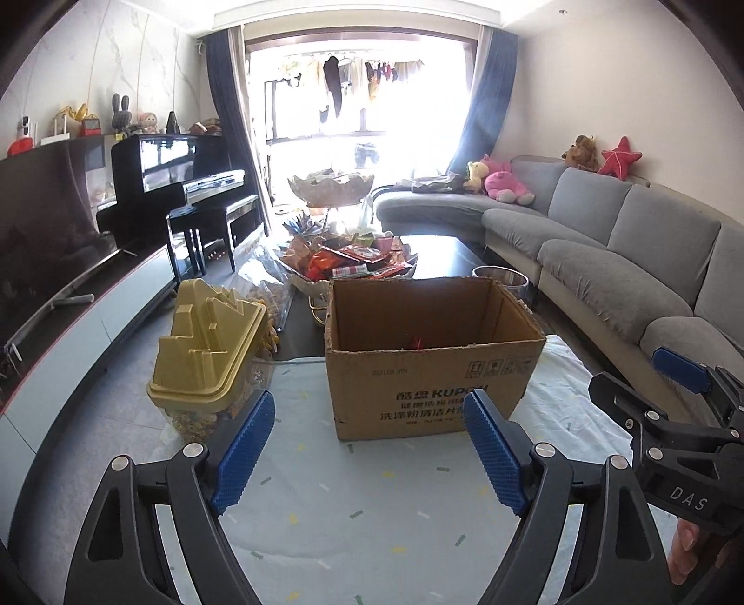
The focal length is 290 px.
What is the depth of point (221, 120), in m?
1.93
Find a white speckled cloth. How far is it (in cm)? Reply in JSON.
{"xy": [404, 521], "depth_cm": 24.1}
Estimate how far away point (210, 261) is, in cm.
213.3
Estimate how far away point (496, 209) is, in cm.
168.8
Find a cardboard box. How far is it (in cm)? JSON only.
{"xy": [383, 395], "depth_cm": 28.5}
